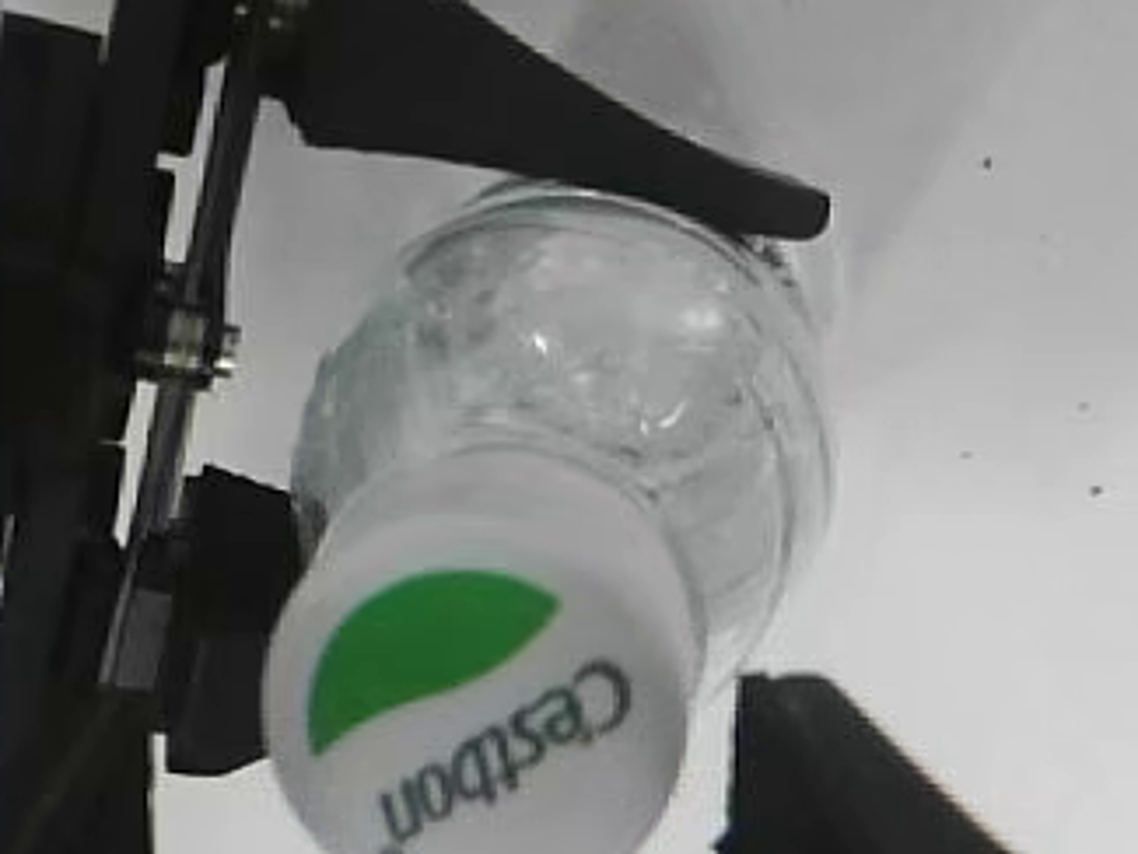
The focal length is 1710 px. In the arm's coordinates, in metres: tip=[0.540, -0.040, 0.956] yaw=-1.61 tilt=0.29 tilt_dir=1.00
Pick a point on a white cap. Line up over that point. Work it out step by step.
White cap: pixel (488, 645)
Spot straight below the gripper: (446, 805)
Gap right in the picture ~ 0.003 m
Gap up in the picture ~ 0.012 m
Picture right, in the arm's axes = (cos(yaw), sin(yaw)) = (cos(-1.61), sin(-1.61)) = (-0.039, -0.999)
Picture up, in the arm's axes = (-sin(yaw), cos(yaw)) = (0.999, -0.039)
Move = gap right * picture right + gap up * picture up = 0.003 * (-0.039, -0.999) + 0.012 * (0.999, -0.039) = (0.012, -0.003) m
Goal = tip + move = (0.540, -0.040) + (0.012, -0.003) = (0.552, -0.043) m
Length of the move = sqrt(0.012**2 + (-0.003)**2) = 0.012 m
Lined up already (within 0.02 m)? 0.012 < 0.02, so yes
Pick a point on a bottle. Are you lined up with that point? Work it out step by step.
Bottle: pixel (565, 477)
Spot straight below the gripper: (446, 805)
Gap right in the picture ~ 0.006 m
Gap up in the picture ~ 0.021 m
Picture right, in the arm's axes = (cos(yaw), sin(yaw)) = (cos(-1.61), sin(-1.61)) = (-0.039, -0.999)
Picture up, in the arm's axes = (-sin(yaw), cos(yaw)) = (0.999, -0.039)
Move = gap right * picture right + gap up * picture up = 0.006 * (-0.039, -0.999) + 0.021 * (0.999, -0.039) = (0.021, -0.007) m
Goal = tip + move = (0.540, -0.040) + (0.021, -0.007) = (0.561, -0.047) m
Length of the move = sqrt(0.021**2 + (-0.007)**2) = 0.022 m
Lined up (within 0.02 m)? 0.022 >= 0.02, so no
